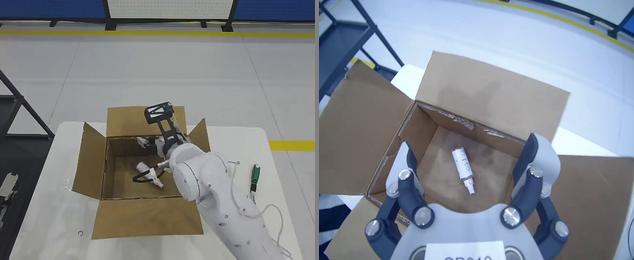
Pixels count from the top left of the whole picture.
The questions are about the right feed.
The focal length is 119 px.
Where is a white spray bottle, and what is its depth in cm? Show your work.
Pixel: (463, 167)
Edges: (457, 148), (471, 193)
Size in pixels = √((471 − 457)² + (193 − 148)²) = 47 px
Real size ≈ 13.5 cm
Depth = focal length × real size ÷ size in pixels = 119 × 13.5 ÷ 47 = 34.2 cm
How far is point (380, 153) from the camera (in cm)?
24.1
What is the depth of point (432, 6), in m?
1.65
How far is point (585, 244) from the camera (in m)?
0.11
